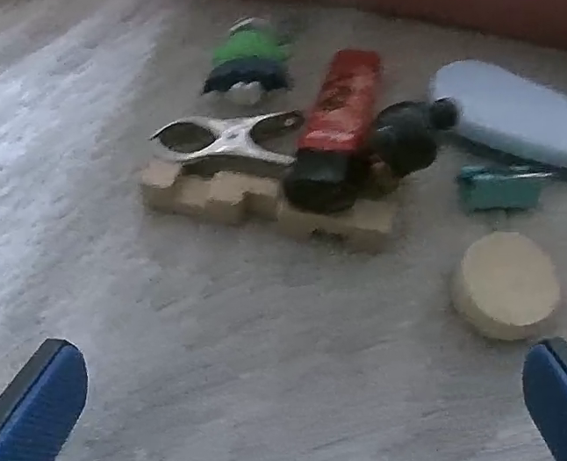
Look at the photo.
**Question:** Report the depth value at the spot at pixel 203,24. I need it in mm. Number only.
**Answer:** 221

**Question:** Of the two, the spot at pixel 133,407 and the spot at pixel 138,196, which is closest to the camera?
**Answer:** spot at pixel 133,407

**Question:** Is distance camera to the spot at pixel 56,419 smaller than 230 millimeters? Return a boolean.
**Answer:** True

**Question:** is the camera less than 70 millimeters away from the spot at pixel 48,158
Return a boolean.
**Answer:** False

